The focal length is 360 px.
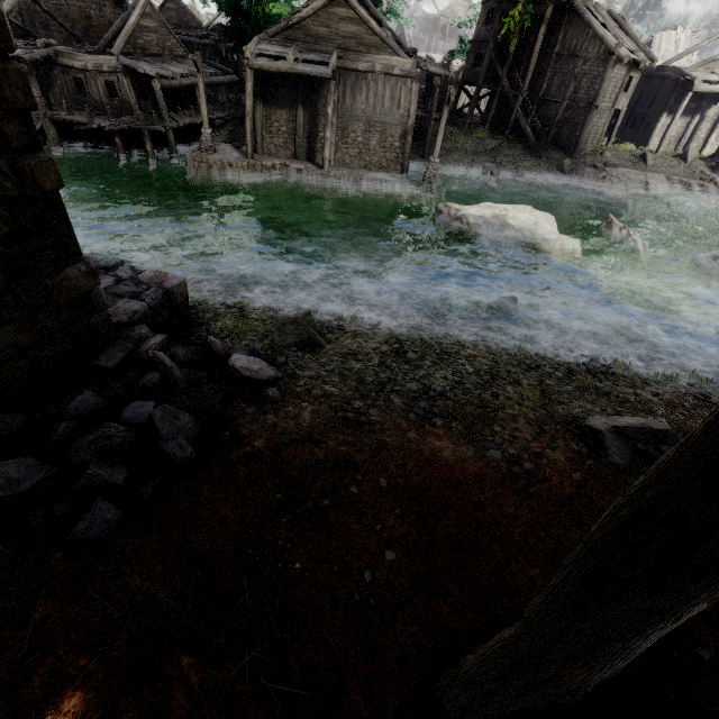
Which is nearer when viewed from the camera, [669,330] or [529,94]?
[669,330]

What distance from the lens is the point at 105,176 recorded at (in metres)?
21.9

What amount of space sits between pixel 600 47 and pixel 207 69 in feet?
97.6

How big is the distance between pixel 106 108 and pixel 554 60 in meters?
33.4

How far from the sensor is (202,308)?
9.36 meters

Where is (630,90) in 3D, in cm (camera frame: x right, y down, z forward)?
(2156, -2138, 2856)

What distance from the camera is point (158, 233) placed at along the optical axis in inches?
611

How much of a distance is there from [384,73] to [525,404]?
2303 cm

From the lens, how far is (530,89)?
30.3m

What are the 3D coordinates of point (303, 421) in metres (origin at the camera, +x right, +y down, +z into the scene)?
(-0.84, 0.94, 5.43)

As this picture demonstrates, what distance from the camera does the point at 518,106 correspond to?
29312 millimetres

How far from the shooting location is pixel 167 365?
5.32 meters

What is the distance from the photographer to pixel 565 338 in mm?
10180

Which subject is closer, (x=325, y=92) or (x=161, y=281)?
(x=161, y=281)

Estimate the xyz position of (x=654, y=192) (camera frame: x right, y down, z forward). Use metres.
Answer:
(21.62, -12.23, 26.36)

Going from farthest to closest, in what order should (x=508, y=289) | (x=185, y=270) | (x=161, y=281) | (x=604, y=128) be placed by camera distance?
(x=604, y=128)
(x=508, y=289)
(x=185, y=270)
(x=161, y=281)

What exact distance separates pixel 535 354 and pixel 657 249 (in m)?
17.2

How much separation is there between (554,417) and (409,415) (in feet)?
8.58

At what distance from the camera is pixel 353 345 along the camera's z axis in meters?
8.20

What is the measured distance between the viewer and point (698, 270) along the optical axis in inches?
607

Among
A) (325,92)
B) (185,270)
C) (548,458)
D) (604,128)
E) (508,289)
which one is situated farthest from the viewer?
(604,128)

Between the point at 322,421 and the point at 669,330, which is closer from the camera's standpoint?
the point at 322,421

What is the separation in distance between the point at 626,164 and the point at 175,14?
5325cm
